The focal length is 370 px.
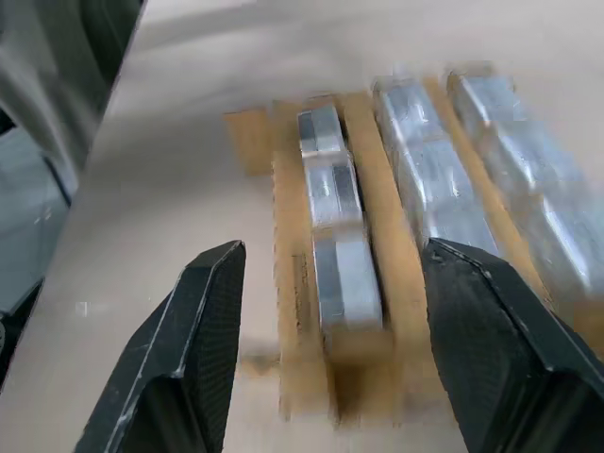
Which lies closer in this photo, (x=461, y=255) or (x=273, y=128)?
(x=461, y=255)

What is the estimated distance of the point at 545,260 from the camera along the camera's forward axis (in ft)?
0.45

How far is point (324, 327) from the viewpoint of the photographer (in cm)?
12.6

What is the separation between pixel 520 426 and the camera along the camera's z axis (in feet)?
0.20

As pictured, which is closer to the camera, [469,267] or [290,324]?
[469,267]

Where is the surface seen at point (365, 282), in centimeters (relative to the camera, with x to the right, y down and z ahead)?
(2.5, 2.2, 13.2)

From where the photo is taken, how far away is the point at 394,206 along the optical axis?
0.560 feet

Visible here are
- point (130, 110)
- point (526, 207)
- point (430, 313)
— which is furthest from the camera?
point (130, 110)

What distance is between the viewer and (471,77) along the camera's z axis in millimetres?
200

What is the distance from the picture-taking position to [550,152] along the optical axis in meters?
0.16

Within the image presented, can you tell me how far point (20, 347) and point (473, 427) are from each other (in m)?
0.23

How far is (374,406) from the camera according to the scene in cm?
12.3

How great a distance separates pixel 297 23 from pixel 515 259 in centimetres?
31.4

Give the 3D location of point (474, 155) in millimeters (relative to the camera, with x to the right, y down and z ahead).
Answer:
(89, -33, 184)

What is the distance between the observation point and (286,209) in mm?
180

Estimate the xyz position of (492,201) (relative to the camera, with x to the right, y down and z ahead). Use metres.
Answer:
(0.087, -0.009, 0.163)

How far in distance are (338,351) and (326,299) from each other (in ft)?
0.06

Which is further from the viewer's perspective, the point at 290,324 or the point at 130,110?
the point at 130,110

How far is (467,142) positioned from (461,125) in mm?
13

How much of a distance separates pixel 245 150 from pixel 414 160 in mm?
105

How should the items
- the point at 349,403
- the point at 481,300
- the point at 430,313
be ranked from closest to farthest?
the point at 481,300, the point at 430,313, the point at 349,403

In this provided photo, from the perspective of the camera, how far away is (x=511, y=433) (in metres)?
0.06

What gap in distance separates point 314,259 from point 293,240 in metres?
0.02
